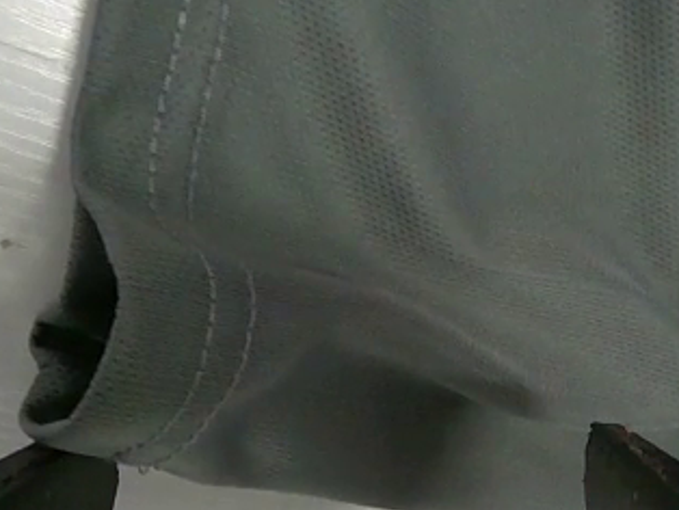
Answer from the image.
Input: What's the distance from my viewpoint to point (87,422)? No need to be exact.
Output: Close to 14 centimeters.
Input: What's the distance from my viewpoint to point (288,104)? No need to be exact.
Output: Close to 14 centimeters.
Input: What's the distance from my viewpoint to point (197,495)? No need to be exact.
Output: Close to 16 centimeters.
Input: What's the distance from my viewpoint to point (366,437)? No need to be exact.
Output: Close to 17 centimeters.
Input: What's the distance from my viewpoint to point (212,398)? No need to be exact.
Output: Close to 15 centimeters.
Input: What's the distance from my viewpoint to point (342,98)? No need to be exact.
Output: Close to 14 centimeters.
